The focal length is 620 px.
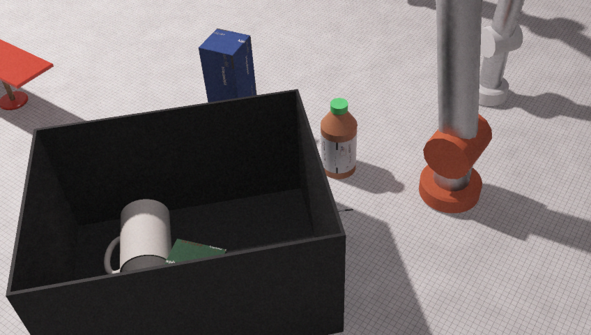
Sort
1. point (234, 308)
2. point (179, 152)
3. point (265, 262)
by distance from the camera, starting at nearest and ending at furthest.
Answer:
point (265, 262)
point (234, 308)
point (179, 152)

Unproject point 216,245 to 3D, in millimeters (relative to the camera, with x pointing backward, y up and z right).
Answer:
(-1030, -128, -131)

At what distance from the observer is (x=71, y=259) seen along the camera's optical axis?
3.262ft

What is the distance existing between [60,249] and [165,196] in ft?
0.637

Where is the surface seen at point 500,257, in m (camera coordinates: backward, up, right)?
(-0.992, -0.143, 0.326)

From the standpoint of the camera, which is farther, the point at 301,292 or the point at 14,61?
the point at 14,61

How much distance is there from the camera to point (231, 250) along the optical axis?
1.021 metres

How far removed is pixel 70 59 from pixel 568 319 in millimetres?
1166

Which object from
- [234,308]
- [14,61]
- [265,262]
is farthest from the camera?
[14,61]

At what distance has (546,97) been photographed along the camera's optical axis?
1.275 m

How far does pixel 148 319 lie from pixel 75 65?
82.4cm

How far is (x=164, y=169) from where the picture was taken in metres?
1.023

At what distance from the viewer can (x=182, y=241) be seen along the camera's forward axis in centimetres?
95.3

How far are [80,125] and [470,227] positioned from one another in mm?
643

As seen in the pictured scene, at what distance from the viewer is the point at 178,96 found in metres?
1.328

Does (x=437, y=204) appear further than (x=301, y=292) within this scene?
Yes

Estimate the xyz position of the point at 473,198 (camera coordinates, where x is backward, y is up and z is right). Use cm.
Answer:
(-104.5, -5.2, 29.9)

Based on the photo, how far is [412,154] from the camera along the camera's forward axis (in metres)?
1.170

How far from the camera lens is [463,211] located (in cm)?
105.7

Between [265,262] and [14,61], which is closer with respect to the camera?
[265,262]

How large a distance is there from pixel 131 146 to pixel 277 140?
23.4 cm

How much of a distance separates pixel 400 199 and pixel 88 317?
1.834 feet

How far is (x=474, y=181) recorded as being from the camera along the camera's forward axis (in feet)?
3.497
